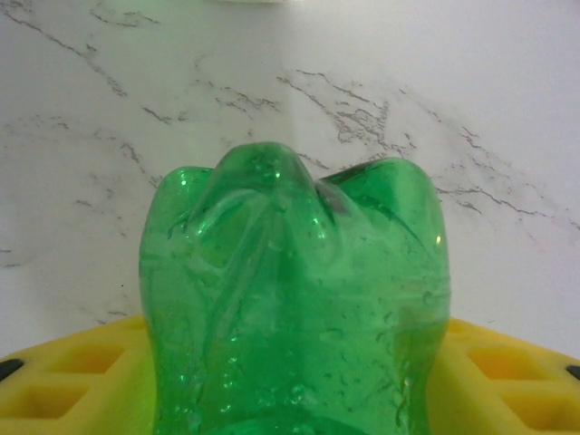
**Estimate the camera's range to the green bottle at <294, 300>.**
2.5 inches

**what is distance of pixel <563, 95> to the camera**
5.1 inches

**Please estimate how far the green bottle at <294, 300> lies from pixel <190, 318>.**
0.8 inches

